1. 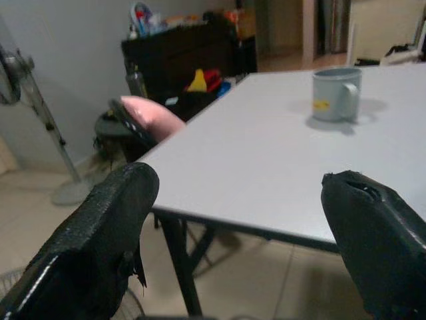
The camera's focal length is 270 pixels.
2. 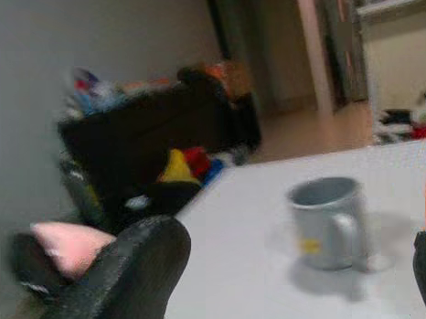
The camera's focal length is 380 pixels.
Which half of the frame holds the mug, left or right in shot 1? Right
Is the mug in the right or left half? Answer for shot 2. Right
